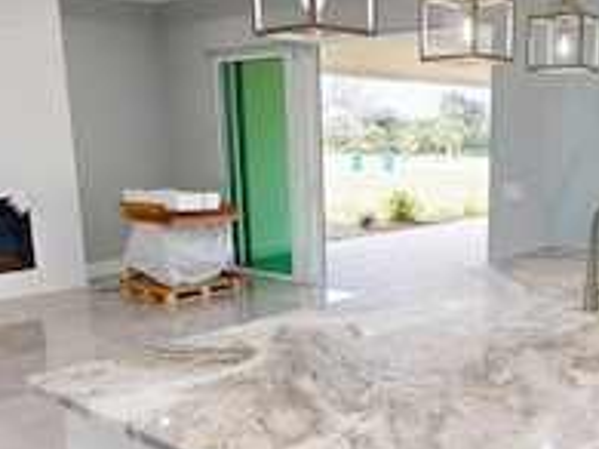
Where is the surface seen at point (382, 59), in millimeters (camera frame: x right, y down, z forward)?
(1169, -2059, 9763)

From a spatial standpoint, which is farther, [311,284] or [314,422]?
[311,284]

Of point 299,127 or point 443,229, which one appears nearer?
point 299,127

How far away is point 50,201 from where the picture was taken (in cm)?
695

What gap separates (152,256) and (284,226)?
4.24 feet

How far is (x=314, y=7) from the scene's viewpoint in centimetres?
185

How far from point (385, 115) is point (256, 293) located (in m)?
6.80

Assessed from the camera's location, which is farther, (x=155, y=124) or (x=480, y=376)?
(x=155, y=124)

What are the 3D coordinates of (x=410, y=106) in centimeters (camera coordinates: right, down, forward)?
(201, -196, 1282)

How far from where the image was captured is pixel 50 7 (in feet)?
22.6

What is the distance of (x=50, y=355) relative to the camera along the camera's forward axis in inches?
196

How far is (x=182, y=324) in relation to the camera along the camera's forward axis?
5612 mm

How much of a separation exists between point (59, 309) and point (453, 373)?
5120mm

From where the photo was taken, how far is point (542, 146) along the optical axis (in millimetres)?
4796

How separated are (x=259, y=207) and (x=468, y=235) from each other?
3981 mm

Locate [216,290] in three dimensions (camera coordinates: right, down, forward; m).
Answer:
(-0.64, 0.60, 6.61)

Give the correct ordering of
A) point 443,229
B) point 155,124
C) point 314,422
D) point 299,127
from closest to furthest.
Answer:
point 314,422 → point 299,127 → point 155,124 → point 443,229

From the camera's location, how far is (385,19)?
5734 millimetres

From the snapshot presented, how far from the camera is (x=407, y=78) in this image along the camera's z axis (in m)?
11.1

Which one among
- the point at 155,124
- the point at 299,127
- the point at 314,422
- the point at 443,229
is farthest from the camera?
the point at 443,229

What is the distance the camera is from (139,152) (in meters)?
7.92

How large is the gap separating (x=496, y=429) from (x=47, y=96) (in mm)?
6202

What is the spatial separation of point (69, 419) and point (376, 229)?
31.4ft
